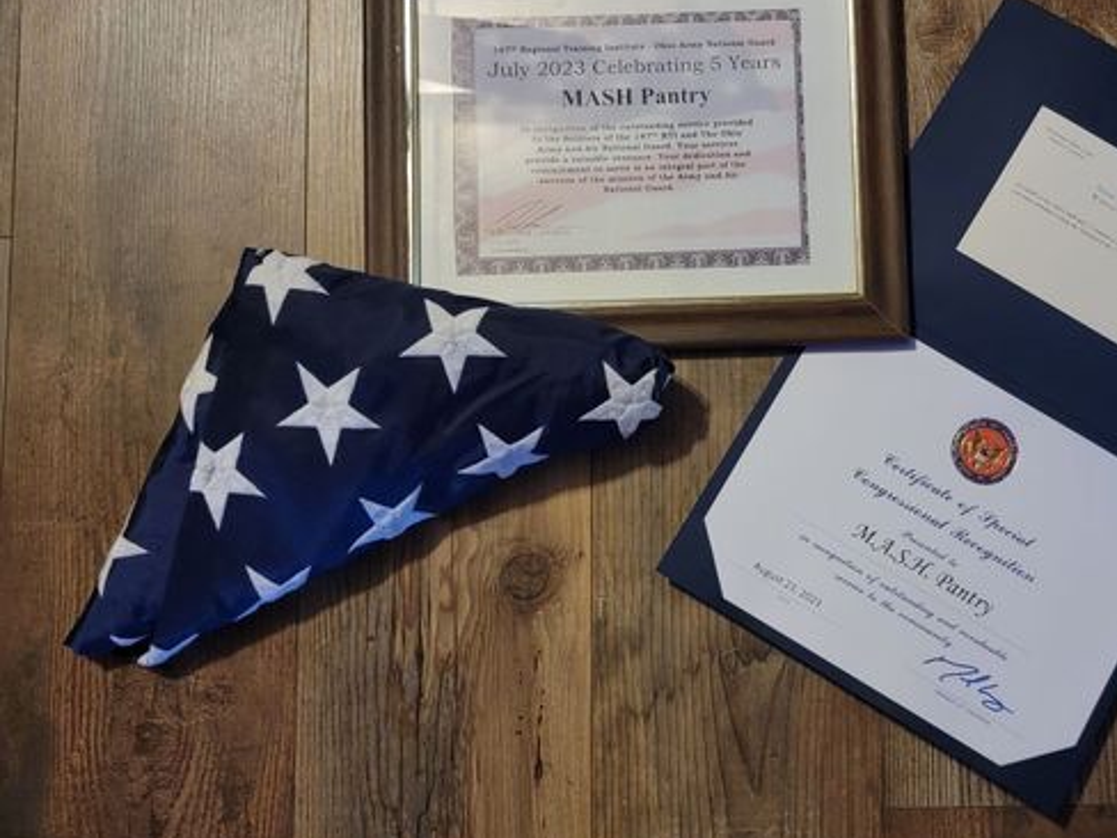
If you measured the folded american flag with a tape, what would you get along its longest side? [metres] Leave out the unit. Answer: 0.38
What's the camera depth reading for the folded american flag? [metres] Leave out the unit. Answer: 1.22
Estimate depth: the navy blue folder. [metres] Leave out the unit. Answer: 1.28
